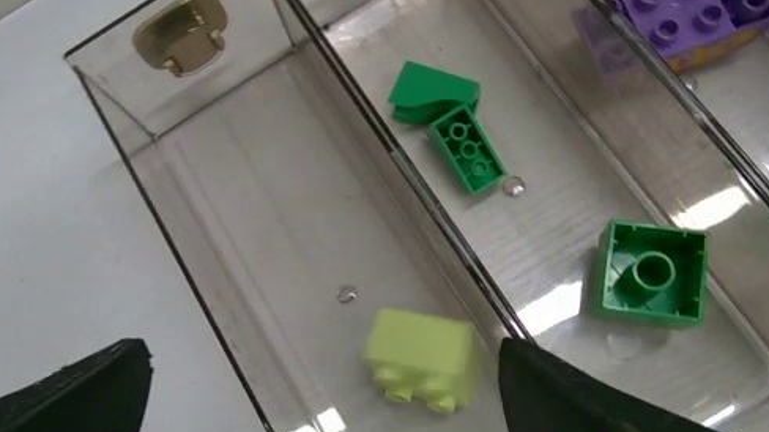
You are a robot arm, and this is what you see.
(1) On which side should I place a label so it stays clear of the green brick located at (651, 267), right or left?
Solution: Left
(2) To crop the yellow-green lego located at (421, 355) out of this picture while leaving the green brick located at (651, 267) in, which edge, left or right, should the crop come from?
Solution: Left
